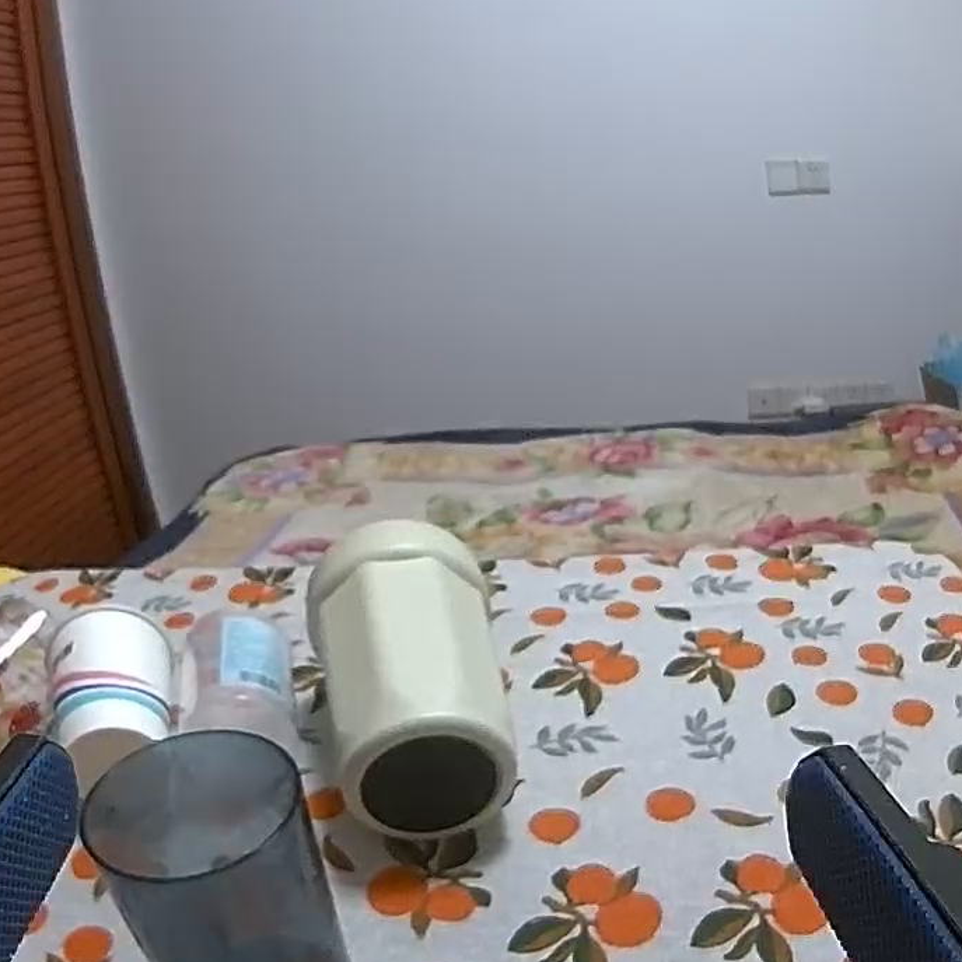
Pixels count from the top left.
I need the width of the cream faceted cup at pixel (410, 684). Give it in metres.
In reality, the cream faceted cup at pixel (410, 684) is 0.075 m wide.
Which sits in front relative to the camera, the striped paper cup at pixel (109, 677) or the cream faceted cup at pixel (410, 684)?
Between the striped paper cup at pixel (109, 677) and the cream faceted cup at pixel (410, 684), the lens is nearest to the cream faceted cup.
